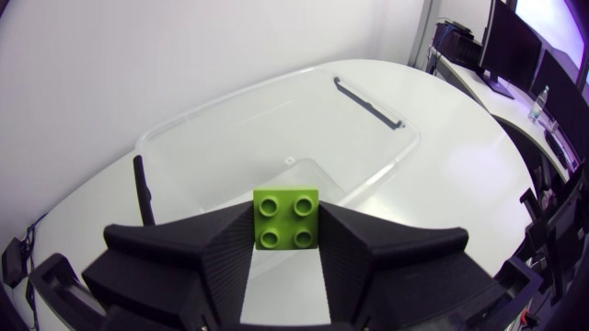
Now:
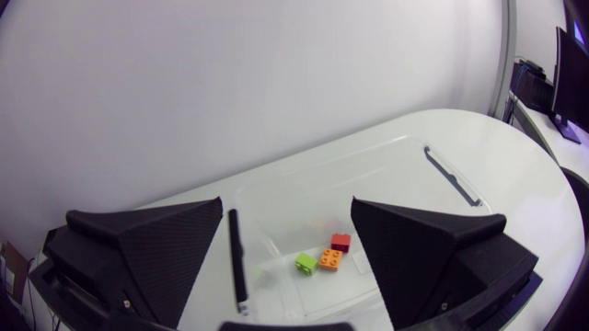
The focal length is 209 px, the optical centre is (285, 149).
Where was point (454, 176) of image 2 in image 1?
[369, 103]
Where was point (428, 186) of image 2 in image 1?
[343, 116]
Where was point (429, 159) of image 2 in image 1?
[340, 89]
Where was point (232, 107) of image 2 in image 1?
[140, 67]
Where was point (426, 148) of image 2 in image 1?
[336, 79]
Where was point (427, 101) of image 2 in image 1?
[343, 52]
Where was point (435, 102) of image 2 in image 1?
[352, 53]
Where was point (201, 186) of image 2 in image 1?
[120, 159]
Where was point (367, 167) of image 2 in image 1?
[275, 101]
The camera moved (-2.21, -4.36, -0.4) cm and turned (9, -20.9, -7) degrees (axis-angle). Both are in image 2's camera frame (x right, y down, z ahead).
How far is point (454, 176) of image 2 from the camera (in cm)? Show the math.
Same point in image 1: (369, 103)
Lens distortion: too large to triangulate
Depth ~ 20.9 cm
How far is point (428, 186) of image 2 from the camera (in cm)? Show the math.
Same point in image 1: (343, 116)
Lens distortion: too large to triangulate
Depth ~ 25.8 cm
